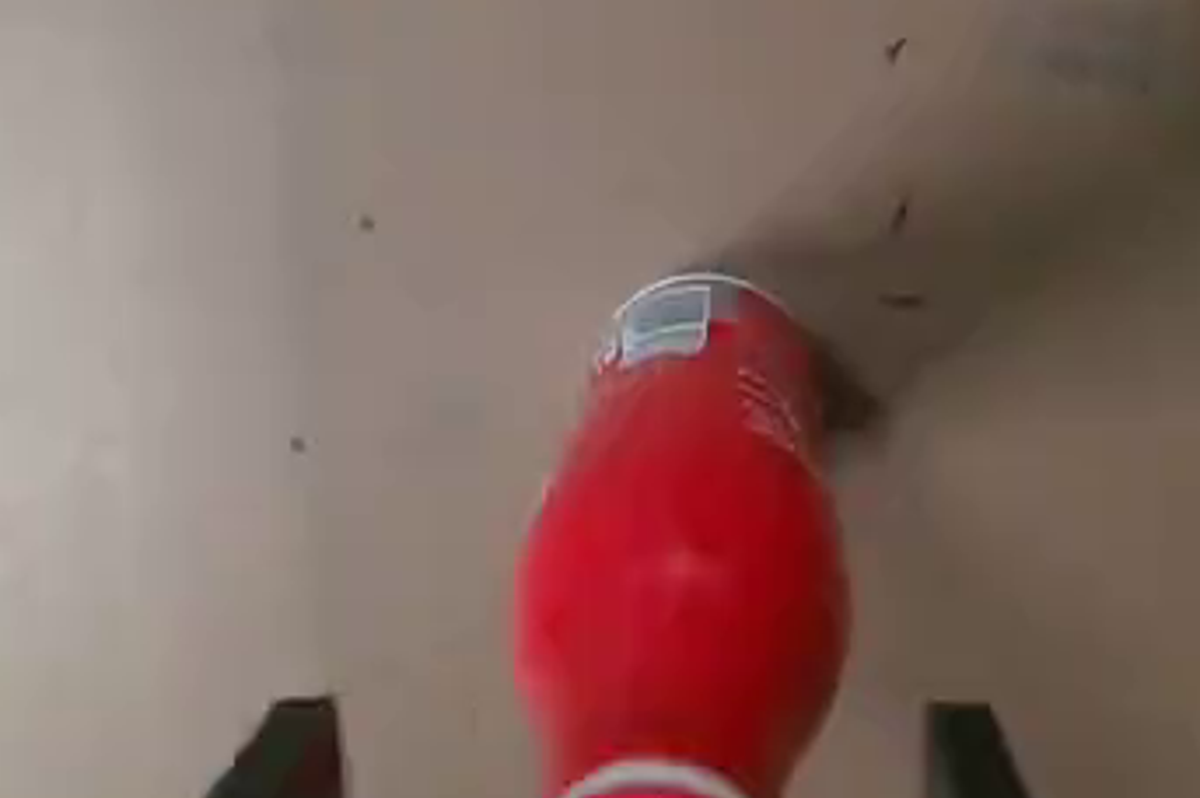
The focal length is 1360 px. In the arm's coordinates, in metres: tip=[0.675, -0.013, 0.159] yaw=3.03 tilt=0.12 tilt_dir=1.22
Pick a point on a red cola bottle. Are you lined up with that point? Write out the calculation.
Red cola bottle: pixel (680, 617)
Going straight down, the gripper lands at: (640, 742)
Offset right in the picture ≈ 0.003 m
Offset up in the picture ≈ 0.006 m
Picture right, in the arm's axes = (cos(yaw), sin(yaw)) = (cos(3.03), sin(3.03)) = (-0.994, 0.111)
Picture up, in the arm's axes = (-sin(yaw), cos(yaw)) = (-0.111, -0.994)
Move = offset right × picture right + offset up × picture up = 0.003 × (-0.994, 0.111) + 0.006 × (-0.111, -0.994) = (-0.004, -0.006) m
Goal = tip + move = (0.675, -0.013) + (-0.004, -0.006) = (0.671, -0.019) m
Distance to move = √((-0.004)² + (-0.006)²) = 0.007 m
Lined up (within 0.02 m)? 0.007 < 0.02, so yes
